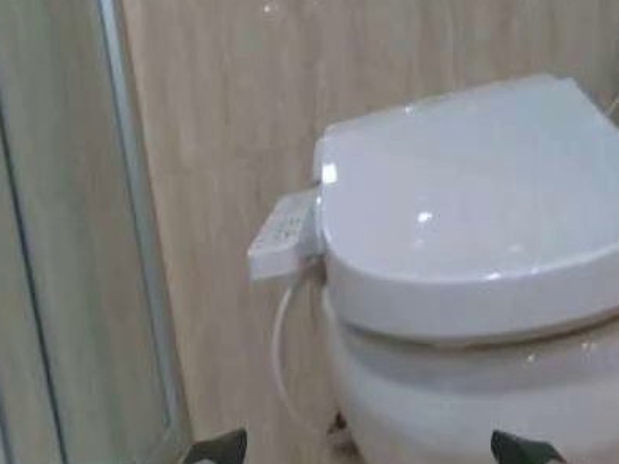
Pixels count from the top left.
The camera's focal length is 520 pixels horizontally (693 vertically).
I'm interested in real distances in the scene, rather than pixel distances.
Pixel (295, 224) and pixel (284, 171) are 0.391 metres apart.
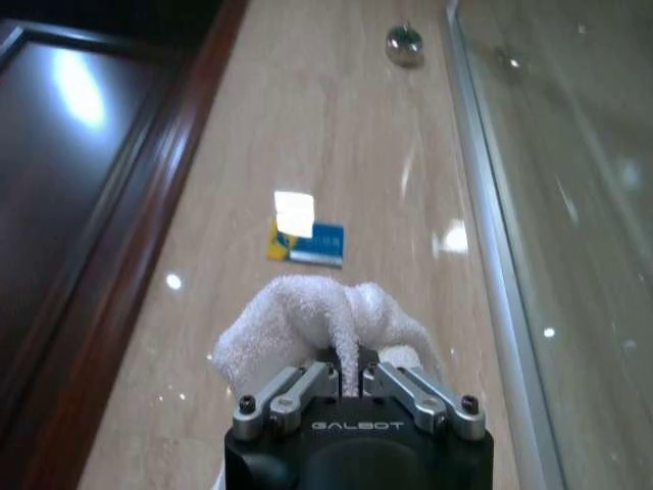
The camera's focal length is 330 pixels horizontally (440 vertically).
Pixel (131, 432) and pixel (200, 405) are 0.079 metres apart.
